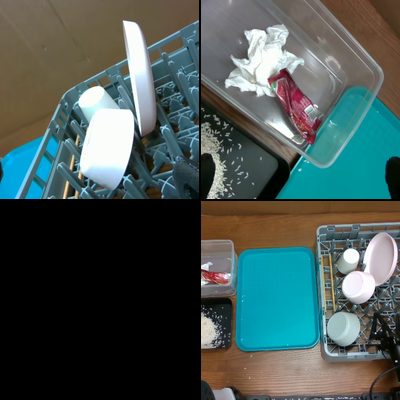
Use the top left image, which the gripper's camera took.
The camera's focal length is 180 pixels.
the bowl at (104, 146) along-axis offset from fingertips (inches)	4.3
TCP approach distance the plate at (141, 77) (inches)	4.7
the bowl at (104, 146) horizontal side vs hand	right
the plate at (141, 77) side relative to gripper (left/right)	right
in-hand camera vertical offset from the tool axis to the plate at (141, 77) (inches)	up 0.4
